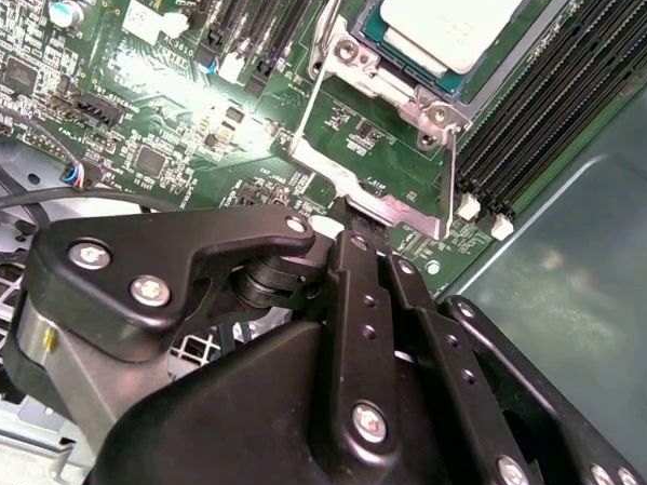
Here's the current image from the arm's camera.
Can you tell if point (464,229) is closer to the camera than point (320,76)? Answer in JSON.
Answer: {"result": false}
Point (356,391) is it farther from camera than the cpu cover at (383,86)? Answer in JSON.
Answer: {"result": false}
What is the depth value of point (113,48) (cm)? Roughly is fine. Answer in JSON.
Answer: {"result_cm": 17}
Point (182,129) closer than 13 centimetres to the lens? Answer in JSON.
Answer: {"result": false}
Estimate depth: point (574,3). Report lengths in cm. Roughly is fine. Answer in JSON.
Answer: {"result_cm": 16}
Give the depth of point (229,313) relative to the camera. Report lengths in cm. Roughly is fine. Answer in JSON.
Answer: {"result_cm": 10}
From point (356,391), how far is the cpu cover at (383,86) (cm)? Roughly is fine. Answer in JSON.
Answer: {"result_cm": 14}
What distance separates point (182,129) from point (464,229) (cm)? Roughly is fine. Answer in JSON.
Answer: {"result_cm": 14}
